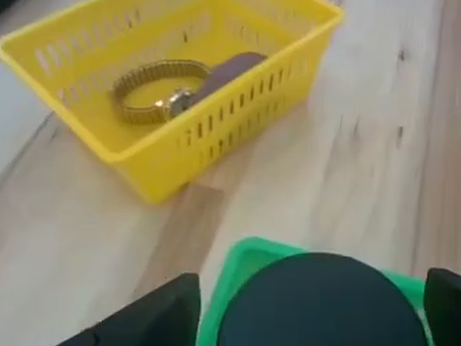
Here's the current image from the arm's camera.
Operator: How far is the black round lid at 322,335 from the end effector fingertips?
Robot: Something like 0.7 inches.
